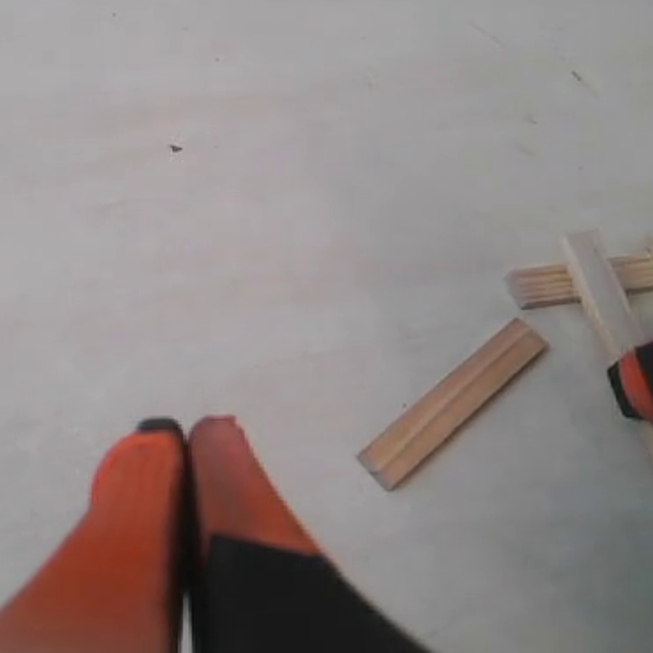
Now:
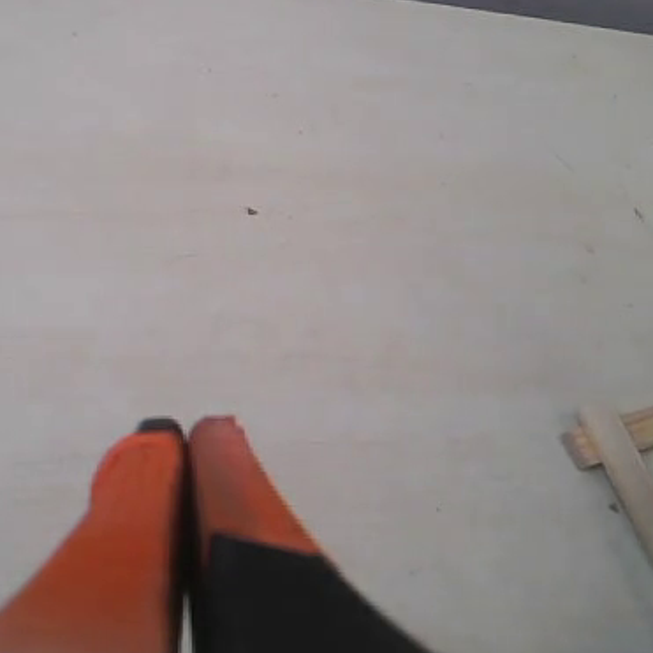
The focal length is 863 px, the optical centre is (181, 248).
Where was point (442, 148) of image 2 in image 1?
[366, 49]
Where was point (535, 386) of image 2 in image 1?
[488, 268]
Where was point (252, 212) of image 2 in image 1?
[176, 148]
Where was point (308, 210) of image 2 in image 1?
[235, 136]
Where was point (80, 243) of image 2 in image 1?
[1, 212]
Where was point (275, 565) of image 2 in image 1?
on the gripper
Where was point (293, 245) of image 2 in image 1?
[222, 174]
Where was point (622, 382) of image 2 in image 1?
[577, 248]
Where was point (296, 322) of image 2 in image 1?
[235, 250]
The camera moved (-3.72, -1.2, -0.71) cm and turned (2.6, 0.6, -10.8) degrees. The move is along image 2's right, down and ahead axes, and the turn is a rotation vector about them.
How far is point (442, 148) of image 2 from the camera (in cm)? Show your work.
In image 1: (366, 49)
Lens distortion: small
Corrected for the turn = (366, 49) rotated by (-2.6, -0.6, 10.8) degrees = (385, 127)
Parallax in x = 385 − 442 = -57 px
Pixels from centre = 385 − 181 = 204 px
Depth = (focal length × move right − pixels from centre × move ahead) / parallax = (863 × (-3.72) − 204 × (-0.71)) / (-57) = (-3210.36 − (-144.84)) / (-57) = -3065.52 / (-57) = 53.8 cm
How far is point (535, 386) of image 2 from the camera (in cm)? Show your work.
In image 1: (488, 268)
Lens distortion: small
Corrected for the turn = (488, 268) rotated by (-2.6, -0.6, 10.8) degrees = (466, 363)
Parallax in x = 466 − 535 = -69 px
Pixels from centre = 466 − 181 = 285 px
Depth = (focal length × move right − pixels from centre × move ahead) / parallax = (863 × (-3.72) − 285 × (-0.71)) / (-69) = (-3210.36 − (-202.35)) / (-69) = -3008.01 / (-69) = 43.6 cm
